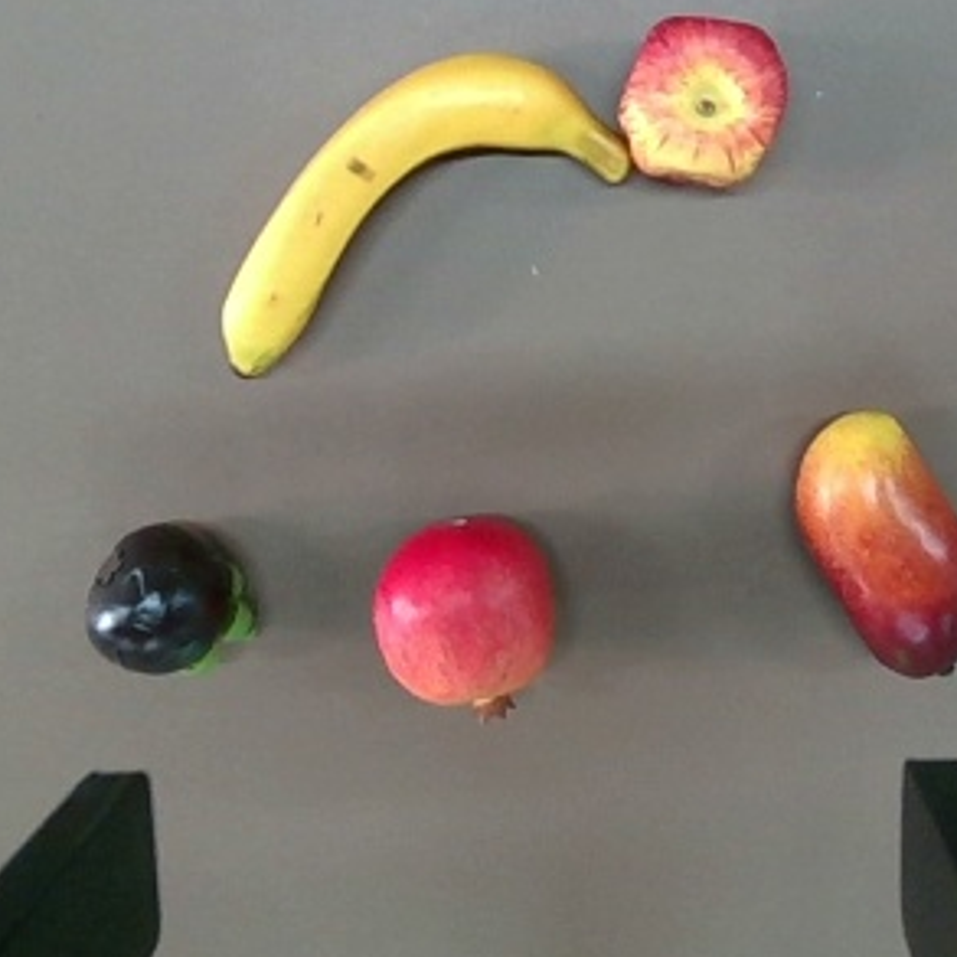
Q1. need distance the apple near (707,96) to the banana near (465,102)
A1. 9.6 cm

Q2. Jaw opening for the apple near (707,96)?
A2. 6.0 cm

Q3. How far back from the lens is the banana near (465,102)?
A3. 50.1 cm

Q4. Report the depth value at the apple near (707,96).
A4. 48.1 cm

